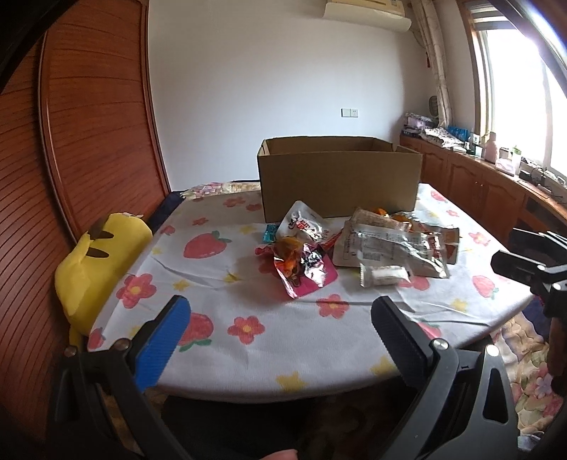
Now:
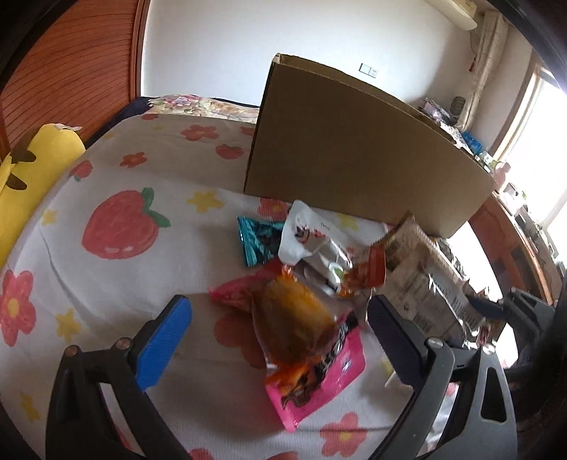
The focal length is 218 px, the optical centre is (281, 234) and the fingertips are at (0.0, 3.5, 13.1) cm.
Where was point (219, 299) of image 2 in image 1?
[259, 254]
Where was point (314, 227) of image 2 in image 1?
[303, 217]
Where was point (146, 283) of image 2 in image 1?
[224, 260]
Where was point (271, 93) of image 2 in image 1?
[263, 171]
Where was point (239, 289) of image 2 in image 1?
[266, 247]
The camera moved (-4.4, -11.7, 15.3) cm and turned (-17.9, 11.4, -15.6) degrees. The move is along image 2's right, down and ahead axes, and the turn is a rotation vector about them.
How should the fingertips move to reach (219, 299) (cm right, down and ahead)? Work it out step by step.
In image 1: (259, 254)
Lens distortion: small
Corrected for the turn = (259, 254) rotated by (17.9, -11.4, 15.6) degrees = (217, 172)
Parallax in y = 172 - 299 = -127 px
Pixels from centre = 172 - 234 = -62 px
Depth = (focal length * move down - pixels from centre * move ahead) / parallax = (218 * (-11.7) - (-62) * 15.3) / (-127) = (-2550.6 - (-948.6)) / (-127) = -1602 / (-127) = 12.6 cm
Right of the camera ≈ -3.8 cm
Down from the camera ≈ 4.0 cm
From the fingertips = (right, down, depth) - fingertips = (-3.8, 4.0, 12.6) - (0.0, 3.5, 13.1) = (-3.8, 0.5, -0.5) cm
Would closing now pinch that exact spot? maybe
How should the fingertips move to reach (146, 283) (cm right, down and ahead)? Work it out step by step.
In image 1: (224, 260)
Lens distortion: too large to triangulate
Estimated depth ≈ 12.3 cm
Right of the camera ≈ -9.1 cm
Down from the camera ≈ 3.3 cm
From the fingertips = (right, down, depth) - fingertips = (-9.1, 3.3, 12.3) - (0.0, 3.5, 13.1) = (-9.1, -0.2, -0.8) cm
Would closing now pinch that exact spot? no
